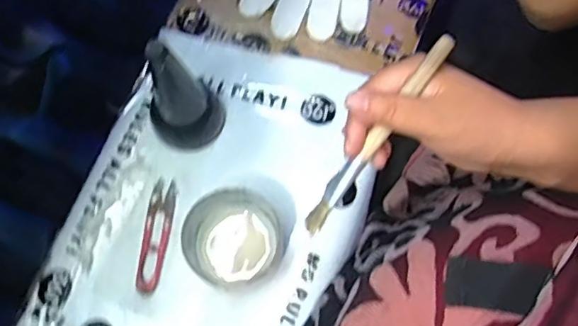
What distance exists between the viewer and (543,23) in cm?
52.6

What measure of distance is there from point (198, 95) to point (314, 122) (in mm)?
119

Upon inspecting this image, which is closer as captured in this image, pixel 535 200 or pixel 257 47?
pixel 535 200

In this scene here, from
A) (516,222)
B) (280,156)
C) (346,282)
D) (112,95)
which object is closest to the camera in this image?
(516,222)

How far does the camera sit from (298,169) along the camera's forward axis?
519 mm

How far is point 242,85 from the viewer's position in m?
0.541

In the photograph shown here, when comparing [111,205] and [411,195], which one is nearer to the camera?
[111,205]

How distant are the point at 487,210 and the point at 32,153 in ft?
1.506

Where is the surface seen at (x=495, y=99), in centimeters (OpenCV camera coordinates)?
(13.4, -4.1, 35.2)

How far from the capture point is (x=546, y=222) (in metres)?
0.342

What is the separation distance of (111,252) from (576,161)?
383 millimetres

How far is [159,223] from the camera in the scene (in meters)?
0.499

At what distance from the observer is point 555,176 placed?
1.205 feet

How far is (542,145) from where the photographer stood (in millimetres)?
341

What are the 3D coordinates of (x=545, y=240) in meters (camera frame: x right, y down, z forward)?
(0.153, 0.046, 0.324)

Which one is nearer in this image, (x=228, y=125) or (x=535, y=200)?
(x=535, y=200)

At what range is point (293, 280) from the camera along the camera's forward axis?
1.583 feet

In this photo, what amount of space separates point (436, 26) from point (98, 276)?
53.6 cm

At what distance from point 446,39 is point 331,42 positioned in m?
0.234

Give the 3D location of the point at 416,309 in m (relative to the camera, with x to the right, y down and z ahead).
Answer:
(0.076, 0.088, 0.326)

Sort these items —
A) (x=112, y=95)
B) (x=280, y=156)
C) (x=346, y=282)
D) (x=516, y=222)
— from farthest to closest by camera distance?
1. (x=112, y=95)
2. (x=280, y=156)
3. (x=346, y=282)
4. (x=516, y=222)

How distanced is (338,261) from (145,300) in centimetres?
17.5

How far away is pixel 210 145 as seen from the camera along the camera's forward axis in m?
0.522
